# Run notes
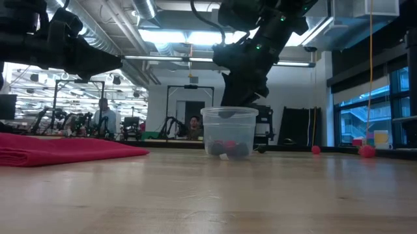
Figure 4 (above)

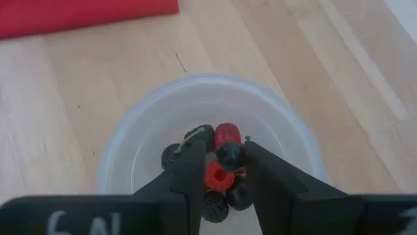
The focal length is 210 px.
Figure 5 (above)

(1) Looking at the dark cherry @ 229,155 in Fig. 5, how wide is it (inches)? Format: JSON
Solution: {"estimate_in": 0.6}
